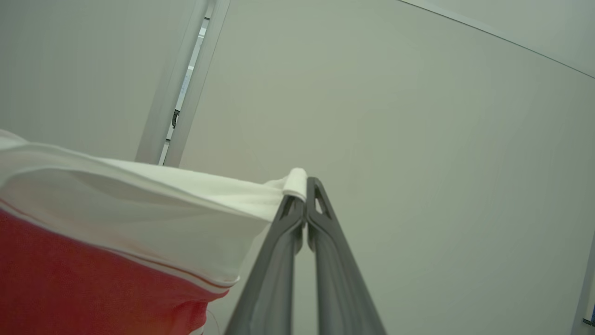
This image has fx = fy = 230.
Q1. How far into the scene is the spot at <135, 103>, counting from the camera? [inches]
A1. 18.6 inches

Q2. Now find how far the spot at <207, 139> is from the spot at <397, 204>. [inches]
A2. 17.4 inches

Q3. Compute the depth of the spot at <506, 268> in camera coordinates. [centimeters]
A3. 53.3 centimeters

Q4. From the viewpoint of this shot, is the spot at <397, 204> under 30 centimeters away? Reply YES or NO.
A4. NO

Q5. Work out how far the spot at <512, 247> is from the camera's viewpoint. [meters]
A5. 0.535 meters

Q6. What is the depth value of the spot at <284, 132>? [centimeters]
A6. 50.0 centimeters

